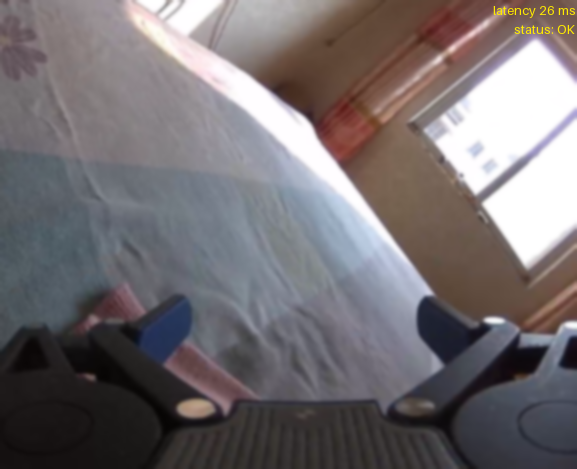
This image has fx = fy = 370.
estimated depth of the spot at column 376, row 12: 208 cm.
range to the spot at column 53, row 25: 27 cm.
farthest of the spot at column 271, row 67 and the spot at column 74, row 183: The spot at column 271, row 67.
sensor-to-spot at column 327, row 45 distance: 217 cm.
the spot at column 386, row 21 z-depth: 213 cm.
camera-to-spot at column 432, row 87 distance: 222 cm.
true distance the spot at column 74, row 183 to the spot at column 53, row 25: 22 cm.
